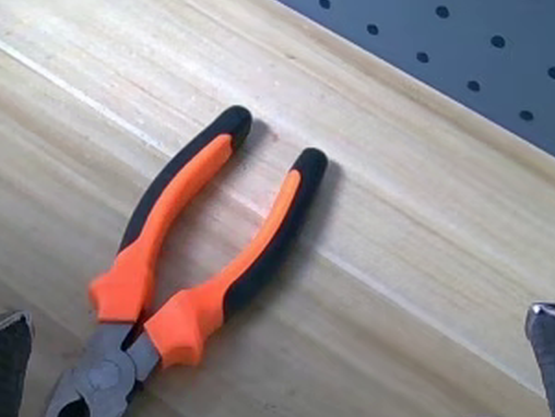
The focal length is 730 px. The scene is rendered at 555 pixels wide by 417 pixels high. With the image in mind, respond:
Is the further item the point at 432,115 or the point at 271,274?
the point at 432,115

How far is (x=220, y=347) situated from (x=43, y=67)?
0.141m

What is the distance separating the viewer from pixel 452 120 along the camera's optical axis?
1.006 ft

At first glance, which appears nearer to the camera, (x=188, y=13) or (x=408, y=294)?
(x=408, y=294)

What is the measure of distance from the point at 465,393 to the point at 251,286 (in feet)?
0.262

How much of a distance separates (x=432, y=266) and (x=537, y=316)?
16.6 cm

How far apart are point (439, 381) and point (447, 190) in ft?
0.256

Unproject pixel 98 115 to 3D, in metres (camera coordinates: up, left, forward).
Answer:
(0.037, 0.071, 0.286)

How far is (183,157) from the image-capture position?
268 mm

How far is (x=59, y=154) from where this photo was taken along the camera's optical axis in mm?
274

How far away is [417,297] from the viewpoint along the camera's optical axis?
261mm

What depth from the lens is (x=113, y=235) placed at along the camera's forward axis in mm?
258

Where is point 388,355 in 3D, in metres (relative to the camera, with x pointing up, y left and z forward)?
(-0.050, -0.037, 0.247)

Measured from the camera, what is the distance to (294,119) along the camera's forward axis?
29.7 centimetres

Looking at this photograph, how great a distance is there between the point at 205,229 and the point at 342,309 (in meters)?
0.057

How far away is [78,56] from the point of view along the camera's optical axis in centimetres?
30.1

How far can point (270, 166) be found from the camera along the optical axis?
11.12 inches

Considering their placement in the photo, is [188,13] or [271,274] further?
[188,13]

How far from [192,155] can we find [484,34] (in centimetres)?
12.2

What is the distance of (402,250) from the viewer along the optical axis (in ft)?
0.887

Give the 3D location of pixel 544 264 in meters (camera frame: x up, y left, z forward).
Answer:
(-0.021, -0.098, 0.275)
